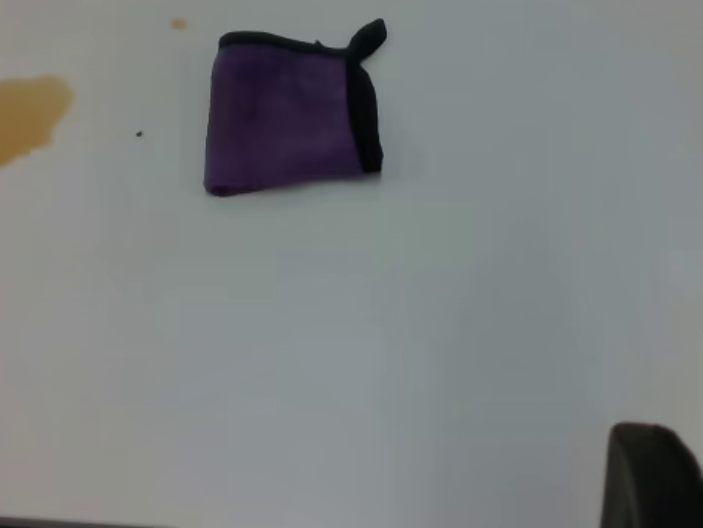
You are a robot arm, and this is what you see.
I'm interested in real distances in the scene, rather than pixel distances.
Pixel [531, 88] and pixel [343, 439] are 26.3 centimeters apart.
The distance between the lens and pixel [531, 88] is 59.9 centimeters.
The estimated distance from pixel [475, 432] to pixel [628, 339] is 10.1 centimeters.
